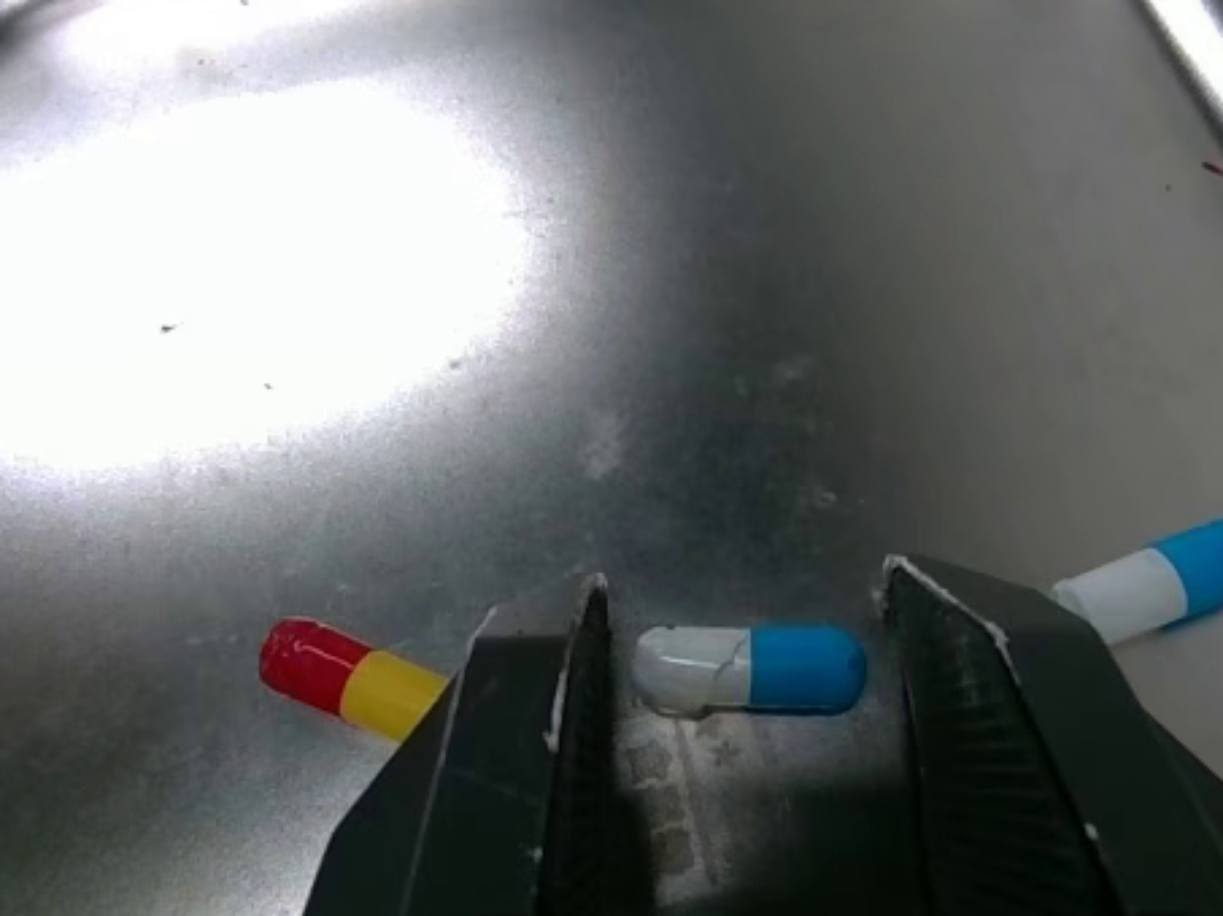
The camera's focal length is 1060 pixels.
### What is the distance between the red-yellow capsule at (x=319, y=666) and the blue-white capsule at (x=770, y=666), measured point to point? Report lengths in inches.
1.6 in

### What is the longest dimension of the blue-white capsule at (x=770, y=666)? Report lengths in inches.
0.9 in

